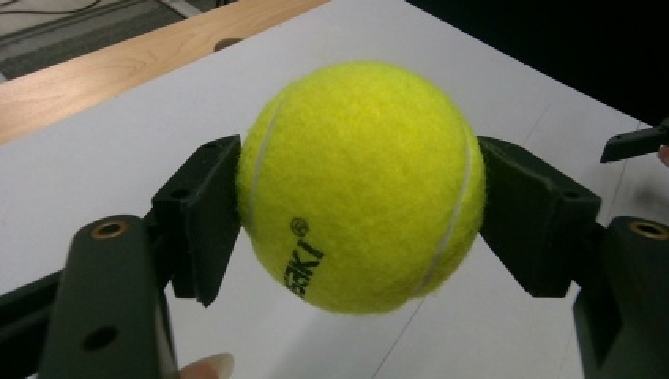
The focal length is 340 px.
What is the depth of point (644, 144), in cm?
27.0
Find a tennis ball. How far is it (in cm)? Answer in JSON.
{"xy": [360, 177], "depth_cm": 6.0}
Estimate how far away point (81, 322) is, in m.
0.051
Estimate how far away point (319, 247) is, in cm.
6.4
